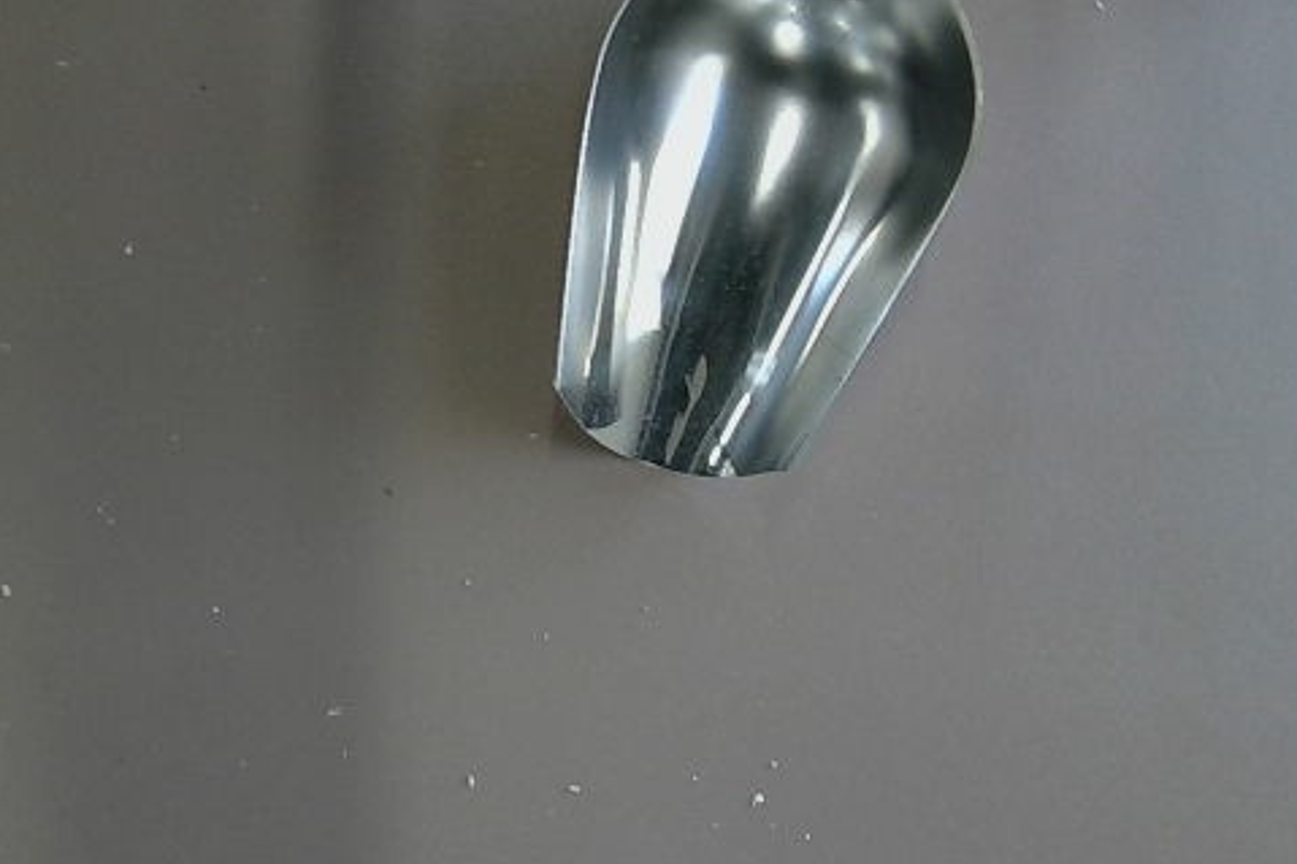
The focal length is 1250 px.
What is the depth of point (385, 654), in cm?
34.6
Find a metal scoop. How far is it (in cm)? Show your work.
Pixel: (786, 101)
Opposite edges: (598, 65), (966, 157)
Size in pixels = √((966 - 598)² + (157 - 65)²) = 379 px
True size ≈ 9.5 cm
Distance = focal length · true size / size in pixels = 1250 · 9.5 / 379 = 31.3 cm
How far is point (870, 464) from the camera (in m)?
0.352
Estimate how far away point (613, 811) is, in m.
0.349
